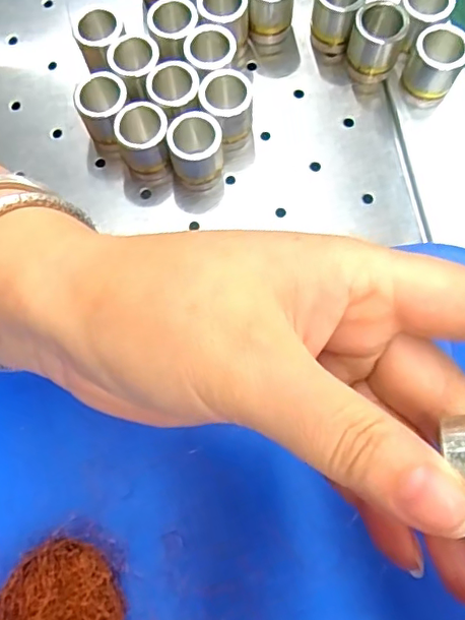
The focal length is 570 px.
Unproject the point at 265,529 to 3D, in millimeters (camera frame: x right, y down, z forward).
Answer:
(12, 82, 220)

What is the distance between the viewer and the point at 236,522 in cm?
22.2

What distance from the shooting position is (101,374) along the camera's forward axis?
143 mm

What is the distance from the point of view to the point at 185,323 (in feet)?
0.423

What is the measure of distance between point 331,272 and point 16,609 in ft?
0.536

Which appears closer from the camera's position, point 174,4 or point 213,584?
point 213,584

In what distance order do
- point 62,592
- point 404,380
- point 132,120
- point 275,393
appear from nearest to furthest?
point 275,393, point 404,380, point 62,592, point 132,120

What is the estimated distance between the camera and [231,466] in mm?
225

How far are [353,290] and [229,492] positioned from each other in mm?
116

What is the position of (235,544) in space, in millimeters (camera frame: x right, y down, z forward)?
(1, 87, 220)

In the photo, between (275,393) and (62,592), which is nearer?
(275,393)

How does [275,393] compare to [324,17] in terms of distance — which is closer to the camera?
[275,393]

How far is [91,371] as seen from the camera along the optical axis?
145 mm

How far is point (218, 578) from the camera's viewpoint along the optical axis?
21.8 cm

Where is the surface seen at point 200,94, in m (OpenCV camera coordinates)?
(-0.014, -0.093, 0.236)

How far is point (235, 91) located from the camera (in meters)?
0.237

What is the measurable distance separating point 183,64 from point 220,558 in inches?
7.94

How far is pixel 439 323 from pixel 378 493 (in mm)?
44

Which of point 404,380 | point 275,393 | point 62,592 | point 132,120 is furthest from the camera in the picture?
point 132,120

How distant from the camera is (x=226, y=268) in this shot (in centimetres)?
13.5

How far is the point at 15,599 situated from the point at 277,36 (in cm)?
26.4

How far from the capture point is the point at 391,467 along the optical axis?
12.3 cm

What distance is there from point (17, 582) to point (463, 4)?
32.5cm
